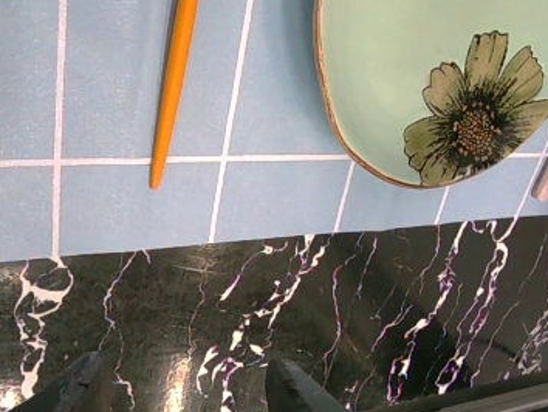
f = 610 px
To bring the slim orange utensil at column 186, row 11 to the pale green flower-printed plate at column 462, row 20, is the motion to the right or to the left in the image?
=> right
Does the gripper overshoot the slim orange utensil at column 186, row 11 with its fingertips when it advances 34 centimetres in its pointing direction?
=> yes
